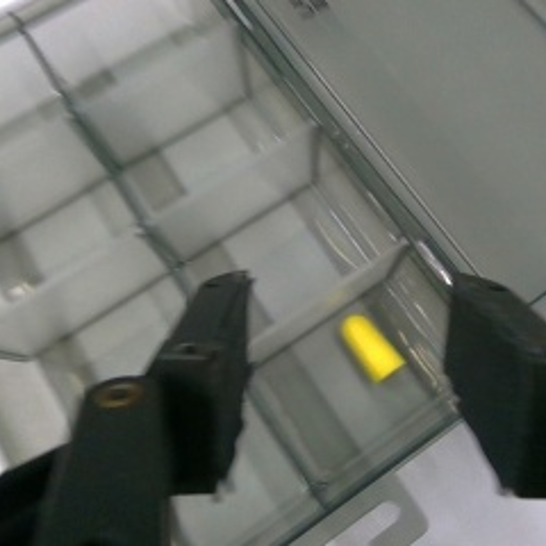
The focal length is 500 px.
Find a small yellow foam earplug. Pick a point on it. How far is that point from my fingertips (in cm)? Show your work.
Where the fingertips would meet: at (338, 301), depth ≈ 11.2 cm
Small yellow foam earplug: at (378, 358), depth ≈ 17.0 cm
Forward = object depth − fingertip depth = 17.0 − 11.2 = 5.8 cm
Right of the fingertips ≈ 1.8 cm
Down from the fingertips ≈ 2.3 cm
Total distance = √(forward² + right² + down²) = √(5.8² + 1.8² + 2.3²) = 6.5 cm
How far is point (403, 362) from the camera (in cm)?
17.7
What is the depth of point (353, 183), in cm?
19.5
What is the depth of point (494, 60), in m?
0.21
